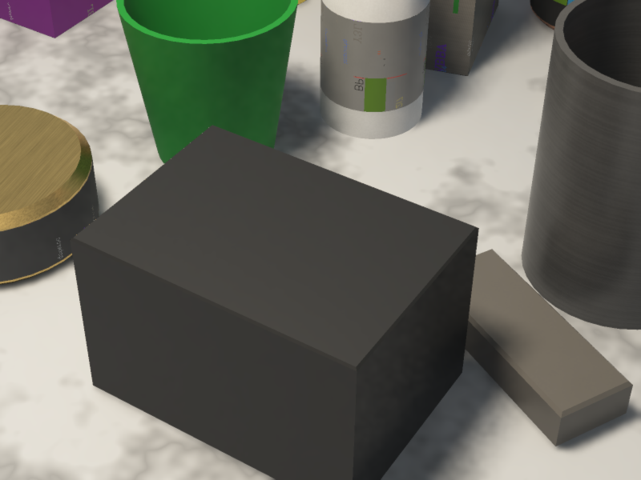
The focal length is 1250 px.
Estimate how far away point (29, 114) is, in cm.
53.0
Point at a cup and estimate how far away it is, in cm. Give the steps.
Location: (209, 69)
Opposite edges: (138, 82), (284, 82)
Size in the image = 284 - 138 = 146 px
Actual size ~ 6.2 cm
Distance from the camera = focal length * actual size / size in the image = 1250 * 6.2 / 146 = 53.1 cm
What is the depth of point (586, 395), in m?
0.43
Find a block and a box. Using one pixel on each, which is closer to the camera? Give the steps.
Block: pixel (539, 355), depth ~ 44.7 cm
Box: pixel (276, 308), depth ~ 38.7 cm
Comparison: 38.7 < 44.7
Closer to the camera: box
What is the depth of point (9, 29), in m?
0.65
